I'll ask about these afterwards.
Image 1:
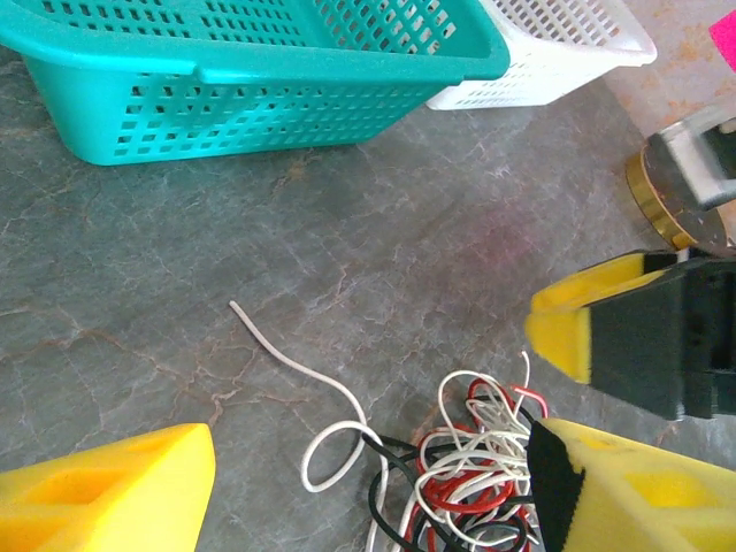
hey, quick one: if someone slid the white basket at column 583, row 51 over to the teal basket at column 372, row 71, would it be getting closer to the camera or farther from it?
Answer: Closer
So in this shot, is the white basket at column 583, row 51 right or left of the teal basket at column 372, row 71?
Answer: Right
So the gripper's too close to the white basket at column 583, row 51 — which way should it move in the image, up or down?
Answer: Down
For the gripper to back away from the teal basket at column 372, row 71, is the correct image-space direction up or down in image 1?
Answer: Down
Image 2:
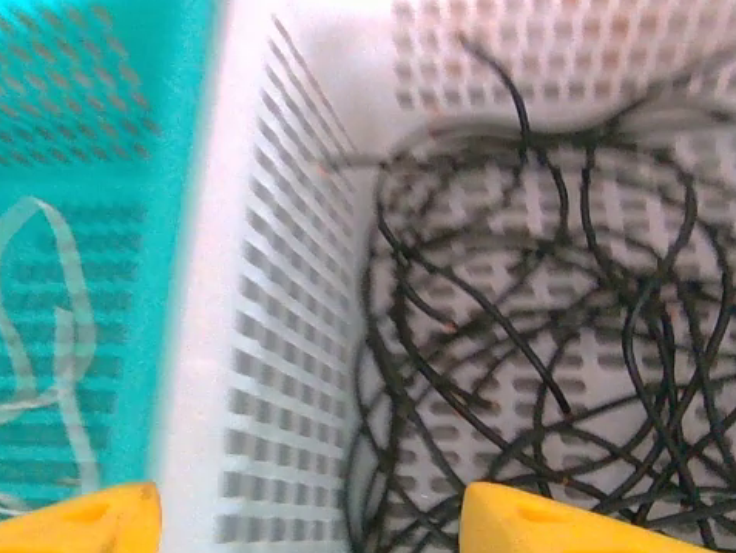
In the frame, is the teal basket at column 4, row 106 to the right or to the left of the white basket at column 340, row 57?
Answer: Left
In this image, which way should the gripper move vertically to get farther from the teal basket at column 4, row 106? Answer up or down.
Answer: Down
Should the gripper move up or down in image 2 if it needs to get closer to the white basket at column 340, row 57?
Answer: Up
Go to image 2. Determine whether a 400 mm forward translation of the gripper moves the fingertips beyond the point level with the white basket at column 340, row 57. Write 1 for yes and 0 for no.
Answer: 1
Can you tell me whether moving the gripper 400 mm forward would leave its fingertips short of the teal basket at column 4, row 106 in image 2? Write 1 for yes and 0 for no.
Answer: 0
